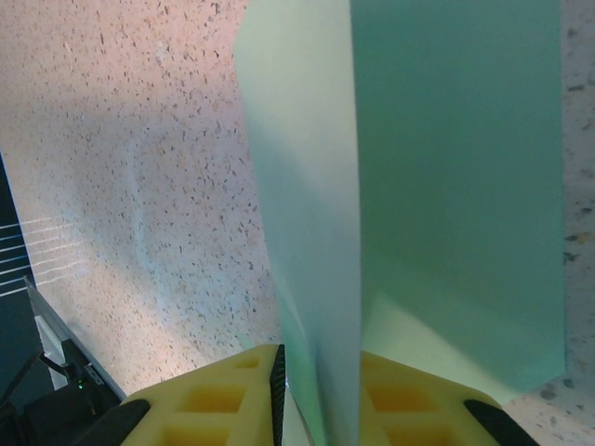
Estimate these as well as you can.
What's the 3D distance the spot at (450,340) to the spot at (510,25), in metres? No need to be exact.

0.08 m.

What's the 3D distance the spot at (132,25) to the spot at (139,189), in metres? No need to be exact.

0.09 m.

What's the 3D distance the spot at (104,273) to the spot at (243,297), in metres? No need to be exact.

0.19 m.

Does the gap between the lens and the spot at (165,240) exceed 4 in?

Yes.

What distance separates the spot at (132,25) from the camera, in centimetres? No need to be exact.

18 cm.

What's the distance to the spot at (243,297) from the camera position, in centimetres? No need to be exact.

17 cm.

